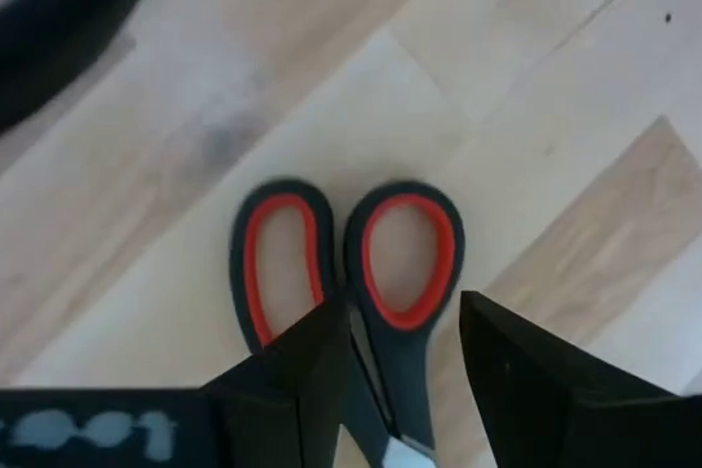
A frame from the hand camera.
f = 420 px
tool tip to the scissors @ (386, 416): 50 millimeters.
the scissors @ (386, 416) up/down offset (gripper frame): Down 48 millimeters.
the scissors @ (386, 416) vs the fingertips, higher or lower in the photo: Lower.
